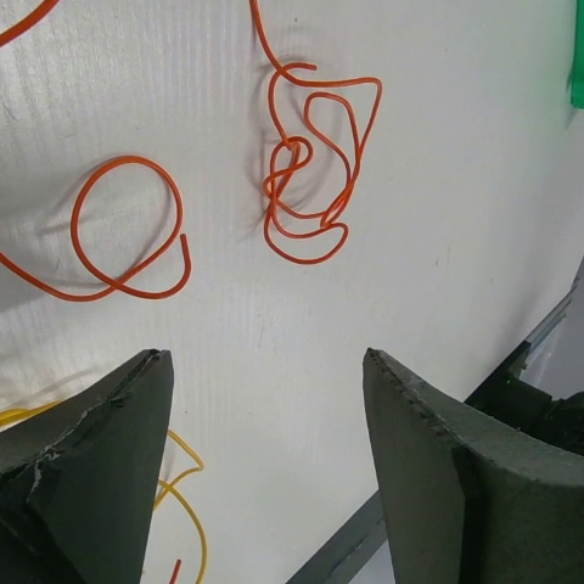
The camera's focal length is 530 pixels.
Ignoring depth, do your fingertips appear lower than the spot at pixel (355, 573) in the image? No.
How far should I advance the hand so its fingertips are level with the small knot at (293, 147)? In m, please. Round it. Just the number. 0.09
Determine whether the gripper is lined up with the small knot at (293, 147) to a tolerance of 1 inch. Yes.
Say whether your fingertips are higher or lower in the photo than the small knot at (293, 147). Lower.
